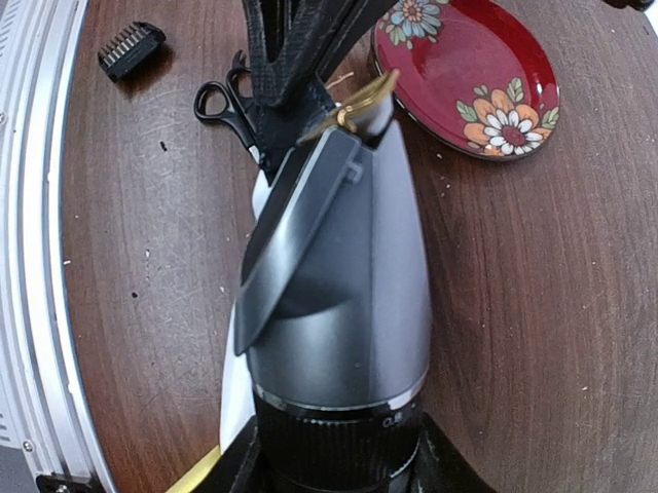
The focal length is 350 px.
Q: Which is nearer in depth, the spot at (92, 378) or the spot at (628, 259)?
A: The spot at (92, 378)
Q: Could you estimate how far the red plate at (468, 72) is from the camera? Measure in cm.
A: 22.9 centimetres
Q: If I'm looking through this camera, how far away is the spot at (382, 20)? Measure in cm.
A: 21.5 centimetres
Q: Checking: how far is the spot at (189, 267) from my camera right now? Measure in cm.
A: 20.5 centimetres
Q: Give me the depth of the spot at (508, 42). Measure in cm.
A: 23.4 centimetres
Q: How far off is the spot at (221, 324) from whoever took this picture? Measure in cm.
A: 20.4 centimetres
